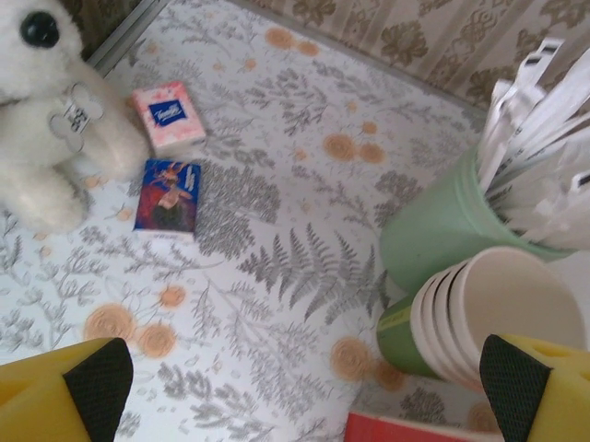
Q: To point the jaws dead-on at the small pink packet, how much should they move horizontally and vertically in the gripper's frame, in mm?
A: left: 140 millimetres, up: 18 millimetres
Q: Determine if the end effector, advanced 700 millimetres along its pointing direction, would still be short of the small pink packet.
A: no
